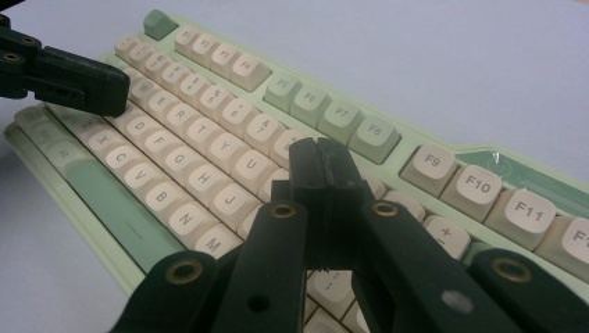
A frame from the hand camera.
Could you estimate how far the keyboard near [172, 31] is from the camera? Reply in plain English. The depth is 0.219 m.
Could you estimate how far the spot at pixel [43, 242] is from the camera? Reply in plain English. The depth is 0.168 m.
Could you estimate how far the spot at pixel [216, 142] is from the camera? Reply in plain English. The depth is 0.154 m.
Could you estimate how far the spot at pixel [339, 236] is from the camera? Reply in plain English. The depth is 0.078 m.
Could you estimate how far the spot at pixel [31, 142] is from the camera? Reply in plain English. The depth is 0.180 m.
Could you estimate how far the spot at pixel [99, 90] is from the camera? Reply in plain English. The depth is 0.160 m.
